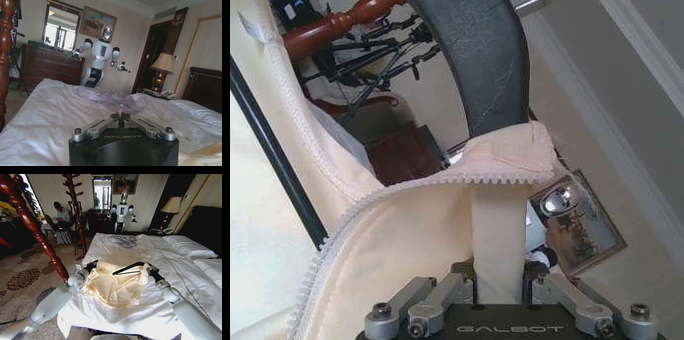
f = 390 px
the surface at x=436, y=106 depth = 3.75 metres
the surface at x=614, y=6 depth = 2.76 metres
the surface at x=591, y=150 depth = 3.54 metres
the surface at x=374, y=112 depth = 3.03 metres
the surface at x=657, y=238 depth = 3.30 metres
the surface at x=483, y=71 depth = 0.18 metres
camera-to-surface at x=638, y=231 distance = 3.33 metres
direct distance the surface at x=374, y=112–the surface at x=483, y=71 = 2.95 metres
